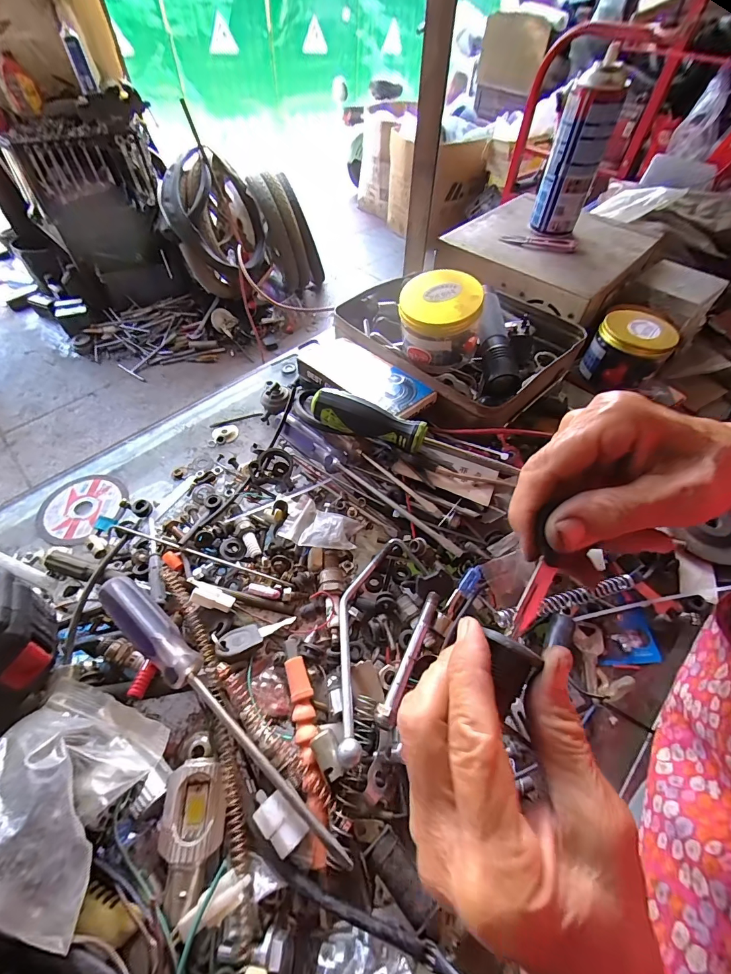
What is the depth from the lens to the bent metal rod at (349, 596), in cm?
28.8
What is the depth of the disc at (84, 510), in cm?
36.6
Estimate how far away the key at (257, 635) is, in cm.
29.4
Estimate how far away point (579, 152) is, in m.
0.474
